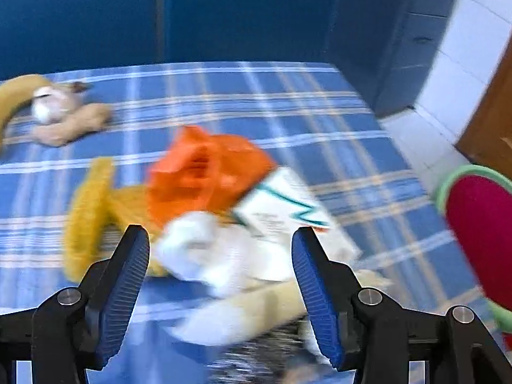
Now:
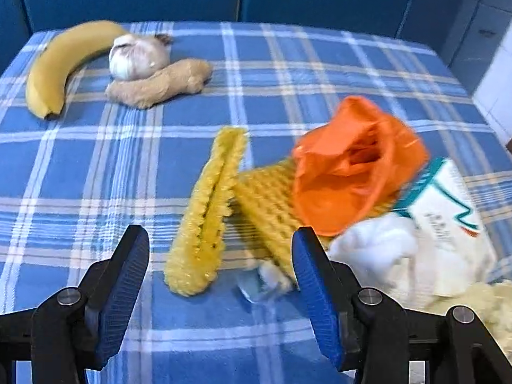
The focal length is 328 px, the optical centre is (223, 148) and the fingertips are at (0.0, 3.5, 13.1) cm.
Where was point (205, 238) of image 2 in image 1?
[81, 243]
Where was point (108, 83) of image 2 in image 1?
[32, 128]
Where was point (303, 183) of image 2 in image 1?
[157, 196]
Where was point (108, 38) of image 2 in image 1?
[33, 90]
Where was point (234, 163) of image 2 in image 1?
[103, 183]
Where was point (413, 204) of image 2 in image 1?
[242, 206]
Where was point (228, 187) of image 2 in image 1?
[99, 201]
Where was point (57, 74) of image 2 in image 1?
out of view
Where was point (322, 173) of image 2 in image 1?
[170, 186]
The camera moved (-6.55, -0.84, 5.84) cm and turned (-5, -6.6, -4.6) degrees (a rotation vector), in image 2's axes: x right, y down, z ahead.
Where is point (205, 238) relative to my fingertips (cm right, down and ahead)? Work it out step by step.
Match in image 1: (81, 243)
Lens distortion: too large to triangulate
Depth ≈ 14.1 cm
Right of the camera = (x − centre x) × depth ÷ focal length = (205 − 223) × 14.1 ÷ 328 = -0.8 cm
Down from the camera = (y − centre y) × depth ÷ focal length = (238 − 148) × 14.1 ÷ 328 = 3.9 cm
From the fingertips = (right, down, depth) − fingertips = (-0.8, 3.9, 14.1) − (0.0, 3.5, 13.1) = (-0.8, 0.4, 1.0) cm
Between the fingers? maybe
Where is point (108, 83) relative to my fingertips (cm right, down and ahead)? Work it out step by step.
Match in image 1: (32, 128)
Lens distortion: too large to triangulate
Depth ≈ 28.4 cm
Right of the camera ≈ -10.6 cm
Down from the camera ≈ -5.9 cm
From the fingertips = (right, down, depth) − fingertips = (-10.6, -5.9, 28.4) − (0.0, 3.5, 13.1) = (-10.6, -9.4, 15.3) cm
Between the fingers? no
